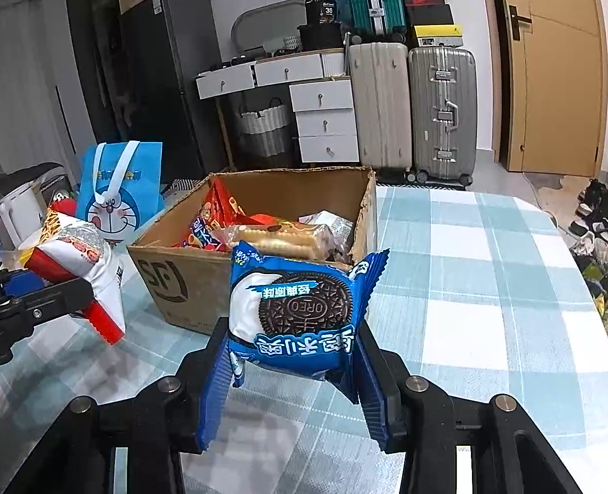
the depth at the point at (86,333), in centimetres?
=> 29.6 centimetres from the camera.
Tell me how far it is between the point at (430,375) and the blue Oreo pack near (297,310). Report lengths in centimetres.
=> roughly 16.9 centimetres
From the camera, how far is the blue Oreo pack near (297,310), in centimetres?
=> Maybe 10.2 centimetres.
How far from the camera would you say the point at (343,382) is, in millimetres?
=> Roughly 103 millimetres.
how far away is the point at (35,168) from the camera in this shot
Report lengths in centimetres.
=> Roughly 129.4 centimetres from the viewpoint.
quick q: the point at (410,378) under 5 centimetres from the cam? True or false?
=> false
